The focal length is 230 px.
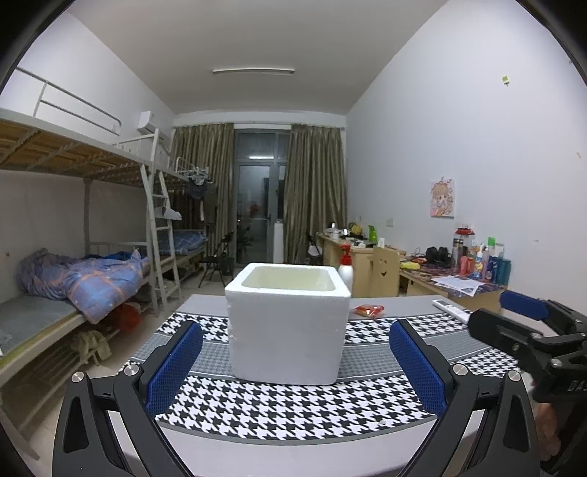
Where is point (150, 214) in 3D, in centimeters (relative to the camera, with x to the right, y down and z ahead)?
(-122.0, -34.4, 160.3)

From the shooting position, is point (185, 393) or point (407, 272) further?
point (407, 272)

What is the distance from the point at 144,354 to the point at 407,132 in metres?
2.610

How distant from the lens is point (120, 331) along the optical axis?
1500mm

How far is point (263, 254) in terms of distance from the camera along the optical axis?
4.246 meters

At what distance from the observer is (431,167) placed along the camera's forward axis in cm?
160.3

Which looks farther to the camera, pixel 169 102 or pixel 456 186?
pixel 169 102

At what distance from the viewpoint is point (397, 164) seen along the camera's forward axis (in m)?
2.183

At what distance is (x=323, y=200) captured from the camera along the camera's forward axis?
400.4cm

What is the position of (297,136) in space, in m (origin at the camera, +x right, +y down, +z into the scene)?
(0.050, -2.206, 3.772)

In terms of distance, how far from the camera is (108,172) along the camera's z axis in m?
1.592

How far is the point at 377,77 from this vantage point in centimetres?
229.4

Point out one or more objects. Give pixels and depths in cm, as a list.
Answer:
- small red soft packet [369,310]: 59.1 cm
- white foam box [288,323]: 30.0 cm
- houndstooth cloth [294,407]: 27.1 cm

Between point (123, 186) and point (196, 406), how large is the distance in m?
3.274

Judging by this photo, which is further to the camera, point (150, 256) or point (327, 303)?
point (150, 256)

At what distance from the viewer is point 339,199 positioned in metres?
3.973

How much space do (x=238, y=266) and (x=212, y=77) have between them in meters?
3.412
